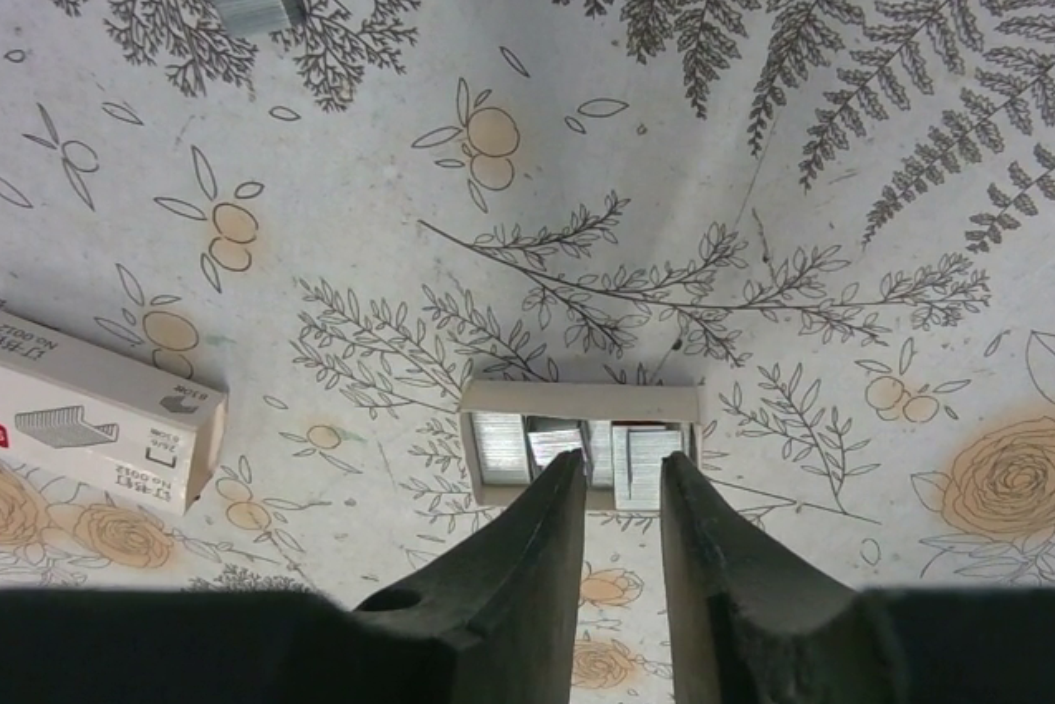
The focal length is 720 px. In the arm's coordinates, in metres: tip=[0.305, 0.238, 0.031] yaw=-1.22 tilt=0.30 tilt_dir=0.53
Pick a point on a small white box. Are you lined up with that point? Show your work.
Small white box: at (68, 408)
Spot straight below the gripper: (626, 410)
Gap right in the image ~ -0.128 m
Gap up in the image ~ 0.003 m
Image right, in the arm's axes = (cos(yaw), sin(yaw)) = (cos(-1.22), sin(-1.22)) = (0.344, -0.939)
Image up, in the arm's axes = (-sin(yaw), cos(yaw)) = (0.939, 0.344)
Move = gap right * image right + gap up * image up = -0.128 * (0.344, -0.939) + 0.003 * (0.939, 0.344) = (-0.041, 0.121) m
Target = tip + move = (0.305, 0.238) + (-0.041, 0.121) = (0.264, 0.359) m
Distance to move = sqrt((-0.041)**2 + 0.121**2) = 0.128 m
Lined up (within 0.02 m)? 0.128 >= 0.02, so no
